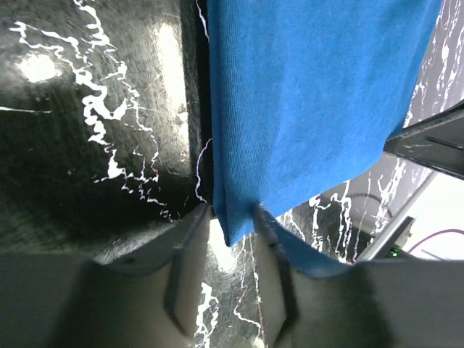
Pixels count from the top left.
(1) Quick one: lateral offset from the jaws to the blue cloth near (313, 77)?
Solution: Right: 4.6 cm.
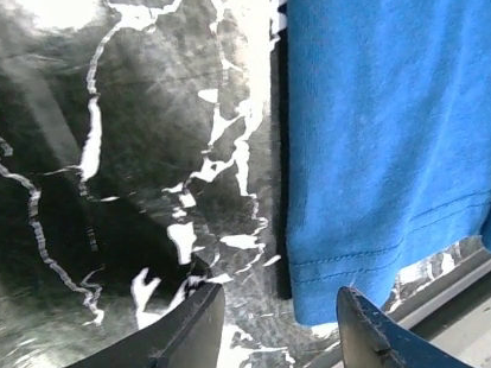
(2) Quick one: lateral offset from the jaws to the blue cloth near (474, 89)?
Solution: Right: 7.3 cm.
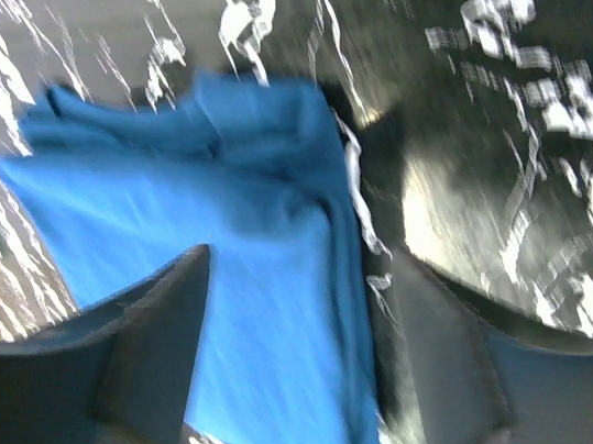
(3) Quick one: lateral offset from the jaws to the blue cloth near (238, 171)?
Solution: Left: 2.9 cm.
